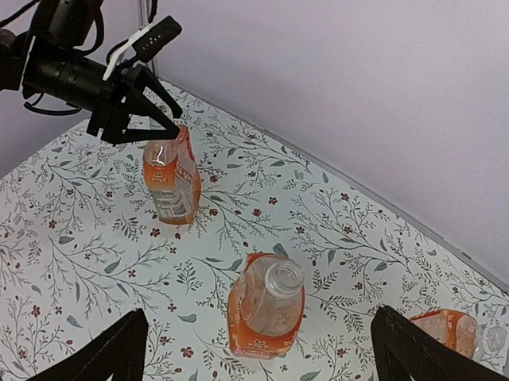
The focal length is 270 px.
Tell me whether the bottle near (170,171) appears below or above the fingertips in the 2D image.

above

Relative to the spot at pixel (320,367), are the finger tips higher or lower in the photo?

higher

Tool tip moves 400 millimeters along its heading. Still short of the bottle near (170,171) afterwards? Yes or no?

no

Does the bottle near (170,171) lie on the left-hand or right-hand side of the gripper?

left

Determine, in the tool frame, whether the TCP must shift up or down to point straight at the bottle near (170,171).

down

